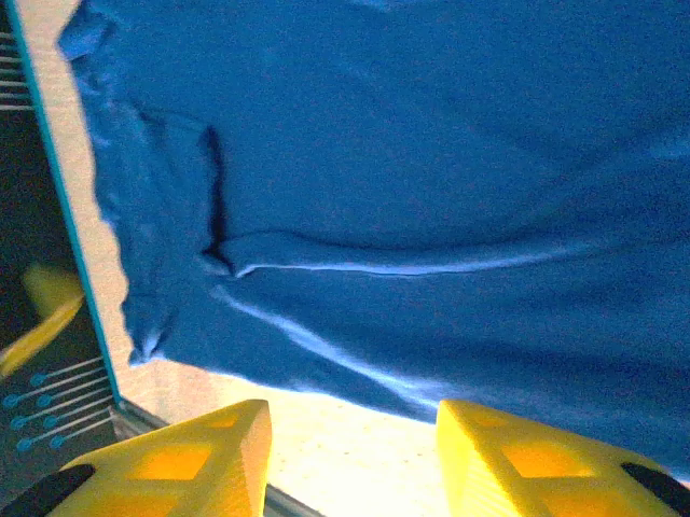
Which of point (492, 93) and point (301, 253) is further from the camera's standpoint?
point (301, 253)

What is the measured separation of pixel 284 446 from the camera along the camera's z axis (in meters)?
0.34

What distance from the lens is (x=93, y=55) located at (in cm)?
41.5

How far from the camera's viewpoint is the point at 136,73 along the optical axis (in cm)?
36.6

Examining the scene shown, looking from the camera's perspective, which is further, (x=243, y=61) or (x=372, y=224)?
(x=243, y=61)

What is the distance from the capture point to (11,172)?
25.64 inches

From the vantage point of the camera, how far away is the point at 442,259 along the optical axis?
194 mm

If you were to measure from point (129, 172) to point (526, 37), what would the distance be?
1.254ft

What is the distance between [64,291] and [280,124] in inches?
7.34

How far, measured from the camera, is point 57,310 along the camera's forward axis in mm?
274

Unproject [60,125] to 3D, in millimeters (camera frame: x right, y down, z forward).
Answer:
(-393, -189, 574)

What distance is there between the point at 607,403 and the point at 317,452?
0.21 m

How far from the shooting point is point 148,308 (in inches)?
17.59

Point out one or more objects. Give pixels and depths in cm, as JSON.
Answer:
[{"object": "creased blue fabric", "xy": [432, 162], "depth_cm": 18.8}]

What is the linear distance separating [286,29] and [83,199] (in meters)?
0.48

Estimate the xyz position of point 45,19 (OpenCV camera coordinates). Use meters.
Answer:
(-0.371, -0.300, 0.516)

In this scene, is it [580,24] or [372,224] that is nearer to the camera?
[580,24]

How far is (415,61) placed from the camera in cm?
18.4
